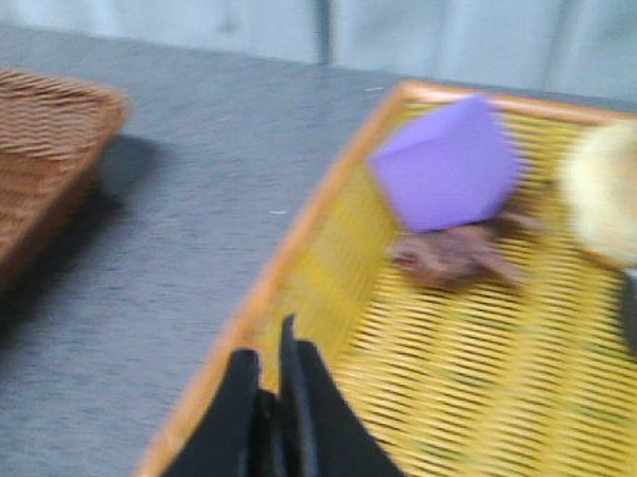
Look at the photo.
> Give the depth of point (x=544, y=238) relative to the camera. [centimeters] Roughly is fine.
Estimated at 48 centimetres.
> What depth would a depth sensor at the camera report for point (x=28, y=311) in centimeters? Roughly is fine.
The depth is 46 centimetres.
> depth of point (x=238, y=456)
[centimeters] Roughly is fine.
It's 8 centimetres away.
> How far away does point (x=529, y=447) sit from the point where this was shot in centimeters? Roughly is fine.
It's 38 centimetres away.
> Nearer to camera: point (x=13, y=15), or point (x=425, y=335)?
Point (x=425, y=335) is closer to the camera.
